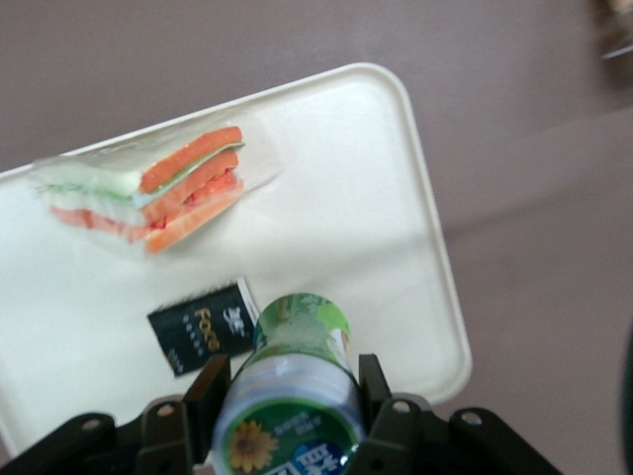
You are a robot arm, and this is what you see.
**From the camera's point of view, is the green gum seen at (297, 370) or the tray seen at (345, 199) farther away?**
The tray is the farther one.

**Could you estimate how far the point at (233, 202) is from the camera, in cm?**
About 29.1 cm from the camera.

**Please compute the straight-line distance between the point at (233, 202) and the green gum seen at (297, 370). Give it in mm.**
They're about 186 mm apart.

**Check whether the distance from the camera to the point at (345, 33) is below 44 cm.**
yep

